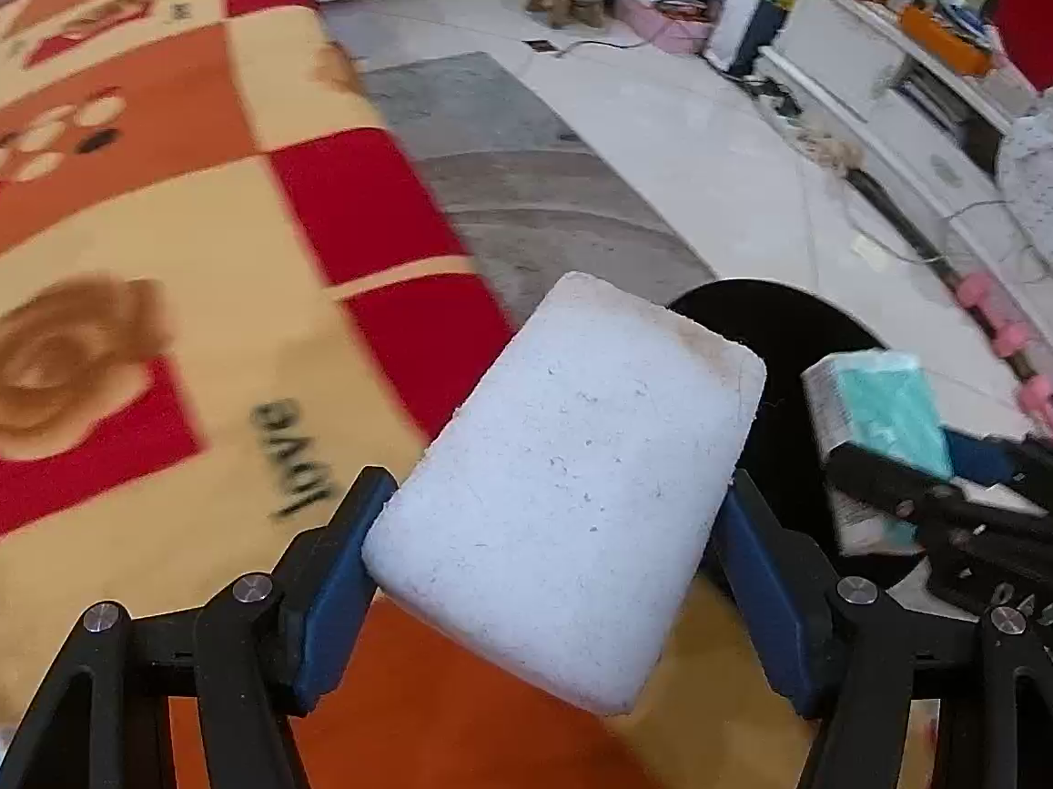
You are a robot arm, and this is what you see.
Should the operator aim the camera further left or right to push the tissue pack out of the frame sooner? Left.
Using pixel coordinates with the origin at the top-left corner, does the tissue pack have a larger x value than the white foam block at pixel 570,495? Yes.
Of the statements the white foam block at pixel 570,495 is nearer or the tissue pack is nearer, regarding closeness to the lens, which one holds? The white foam block is nearer.
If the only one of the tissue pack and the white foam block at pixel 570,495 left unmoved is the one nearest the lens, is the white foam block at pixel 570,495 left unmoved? Yes.
